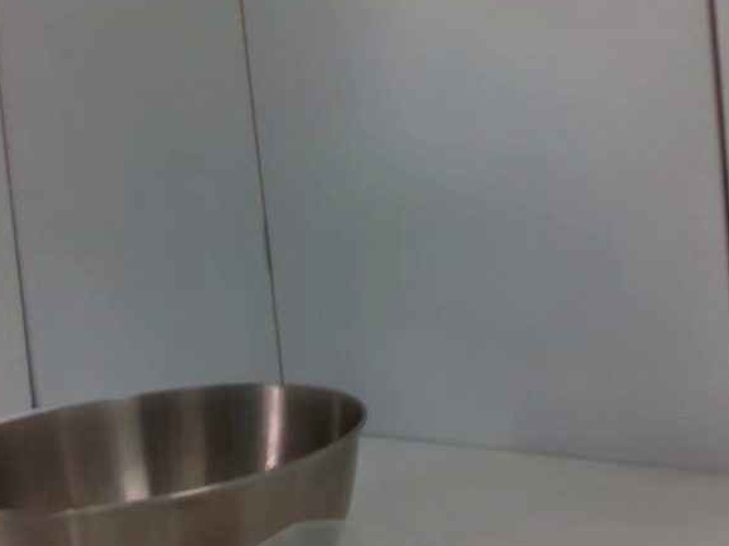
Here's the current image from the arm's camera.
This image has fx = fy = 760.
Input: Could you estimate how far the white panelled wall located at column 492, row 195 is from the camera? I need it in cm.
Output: 59.5
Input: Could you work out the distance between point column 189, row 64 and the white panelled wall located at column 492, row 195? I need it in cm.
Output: 37.5
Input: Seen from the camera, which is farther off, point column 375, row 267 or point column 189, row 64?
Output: point column 189, row 64
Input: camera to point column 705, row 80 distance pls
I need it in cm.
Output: 49.6
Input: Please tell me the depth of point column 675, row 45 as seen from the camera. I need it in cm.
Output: 50.7
